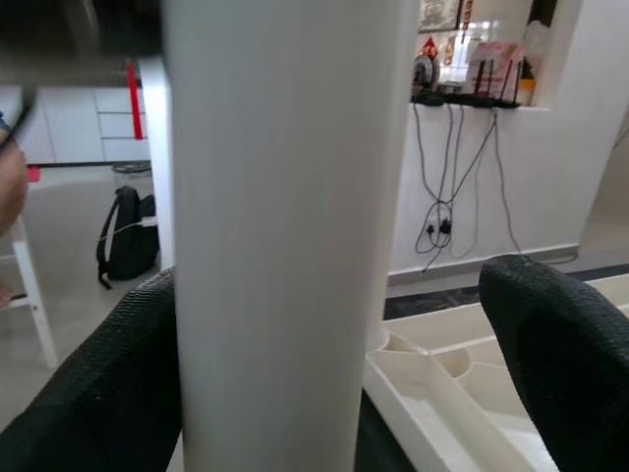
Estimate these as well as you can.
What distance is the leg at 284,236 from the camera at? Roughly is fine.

Roughly 0.06 m from the viewpoint.

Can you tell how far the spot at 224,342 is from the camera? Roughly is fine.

Maybe 0.06 m.

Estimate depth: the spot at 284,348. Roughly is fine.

Depth: 0.06 m.

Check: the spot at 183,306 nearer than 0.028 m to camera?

no

